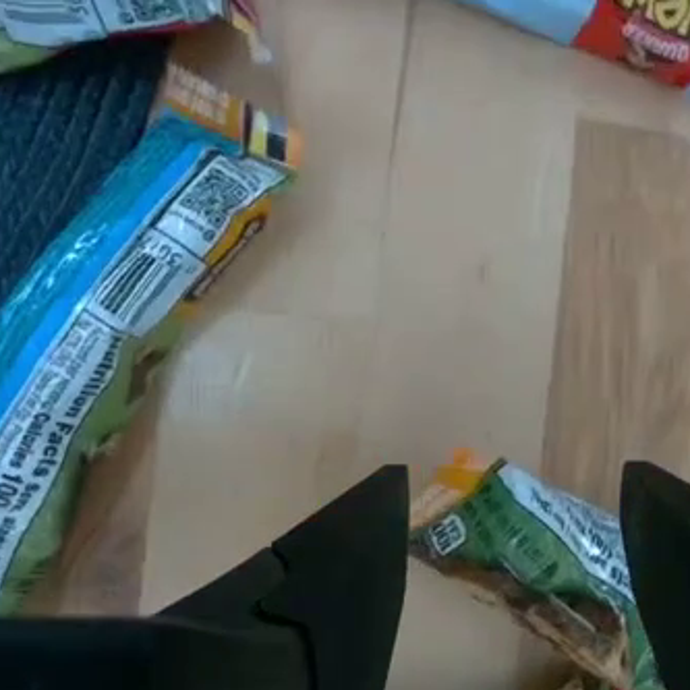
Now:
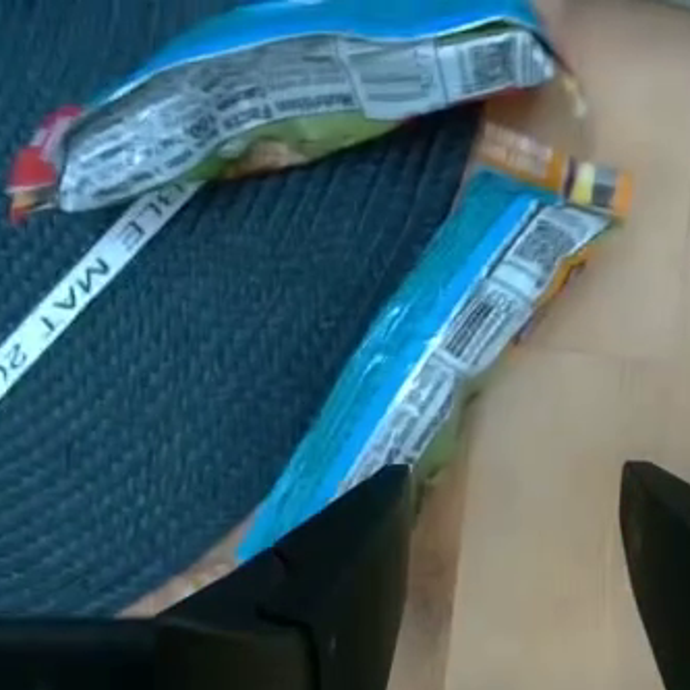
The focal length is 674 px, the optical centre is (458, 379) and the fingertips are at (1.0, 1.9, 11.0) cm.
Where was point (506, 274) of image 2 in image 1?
[171, 225]
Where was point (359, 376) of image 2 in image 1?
[3, 334]
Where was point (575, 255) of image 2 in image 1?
[248, 209]
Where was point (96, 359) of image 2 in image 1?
out of view
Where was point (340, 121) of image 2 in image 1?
out of view
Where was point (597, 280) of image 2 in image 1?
[288, 237]
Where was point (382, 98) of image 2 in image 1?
[24, 17]
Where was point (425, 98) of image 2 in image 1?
[79, 24]
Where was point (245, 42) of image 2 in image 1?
out of view
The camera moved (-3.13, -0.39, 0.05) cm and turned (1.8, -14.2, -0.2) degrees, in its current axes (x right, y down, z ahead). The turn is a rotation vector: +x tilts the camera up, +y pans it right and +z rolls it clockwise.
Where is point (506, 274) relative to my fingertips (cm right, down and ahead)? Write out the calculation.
In image 1: (171, 225)
Lens distortion: small
Corrected for the turn = (171, 225) rotated by (-1.8, 14.2, 0.2) degrees = (354, 256)
Shift in x = 354 - 506 = -152 px
Pixels from centre = 354 - 458 = -104 px
Depth = (focal length * move right - pixels from centre * move ahead) / shift = (674 * (-3.13) - (-104) * 0.05) / (-152) = (-2109.62 - (-5.2)) / (-152) = -2104.42 / (-152) = 13.8 cm
Right of the camera = (x - centre x) * depth / focal length = (506 - 458) * 13.8 / 674 = 1.0 cm
Down from the camera = (y - centre y) * depth / focal length = (274 - 379) * 13.8 / 674 = -2.1 cm
Offset = (right, down, depth) - fingertips = (1.0, -2.1, 13.8) - (1.0, 1.9, 11.0) = (0.0, -4.0, 2.8) cm
Between the fingers? no
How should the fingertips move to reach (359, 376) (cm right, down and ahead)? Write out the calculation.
In image 1: (3, 334)
Lens distortion: small
Corrected for the turn = (3, 334) rotated by (-1.8, 14.2, 0.2) degrees = (216, 358)
Shift in x = 216 - 359 = -143 px
Pixels from centre = 216 - 458 = -242 px
Depth = (focal length * move right - pixels from centre * move ahead) / shift = (674 * (-3.13) - (-242) * 0.05) / (-143) = (-2109.62 - (-12.1)) / (-143) = -2097.52 / (-143) = 14.7 cm
Right of the camera = (x - centre x) * depth / focal length = (359 - 458) * 14.7 / 674 = -2.2 cm
Down from the camera = (y - centre y) * depth / focal length = (376 - 379) * 14.7 / 674 = -0.1 cm
Offset = (right, down, depth) - fingertips = (-2.2, -0.1, 14.7) - (1.0, 1.9, 11.0) = (-3.2, -2.0, 3.7) cm
Between the fingers? no
